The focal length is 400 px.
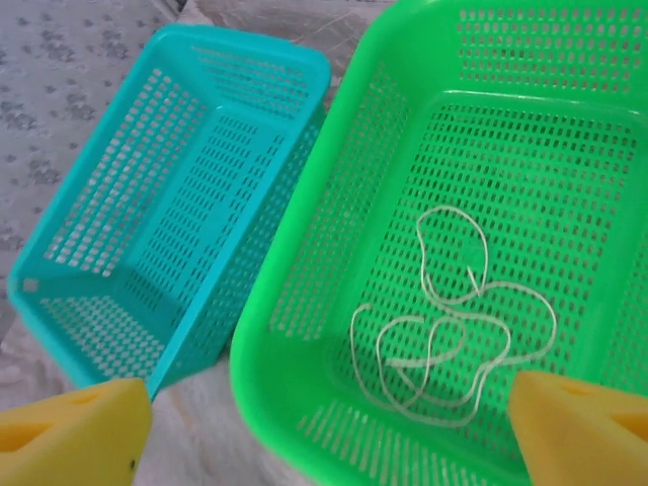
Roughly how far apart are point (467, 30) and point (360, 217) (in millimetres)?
180

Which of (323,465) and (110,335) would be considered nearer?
(323,465)

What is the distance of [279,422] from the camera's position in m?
0.271

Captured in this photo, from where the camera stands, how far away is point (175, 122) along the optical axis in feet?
1.607

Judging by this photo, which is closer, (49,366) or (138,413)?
(138,413)

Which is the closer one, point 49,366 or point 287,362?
point 287,362

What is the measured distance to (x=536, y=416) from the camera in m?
0.084

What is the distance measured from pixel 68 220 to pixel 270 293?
0.293 metres

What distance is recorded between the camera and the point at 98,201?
459 millimetres

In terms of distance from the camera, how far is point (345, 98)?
31.9 centimetres

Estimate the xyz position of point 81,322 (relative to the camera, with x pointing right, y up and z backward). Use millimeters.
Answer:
(-254, -82, -408)

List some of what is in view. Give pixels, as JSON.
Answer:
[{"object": "cream cable", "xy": [451, 339]}]

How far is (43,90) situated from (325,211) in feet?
1.701

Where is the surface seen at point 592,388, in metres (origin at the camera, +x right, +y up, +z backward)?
(0.054, -0.029, -0.079)

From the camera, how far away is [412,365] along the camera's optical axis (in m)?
0.327

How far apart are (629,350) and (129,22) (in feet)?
2.541

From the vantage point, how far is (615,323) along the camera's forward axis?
0.270m

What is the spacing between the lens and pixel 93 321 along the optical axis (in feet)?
1.371
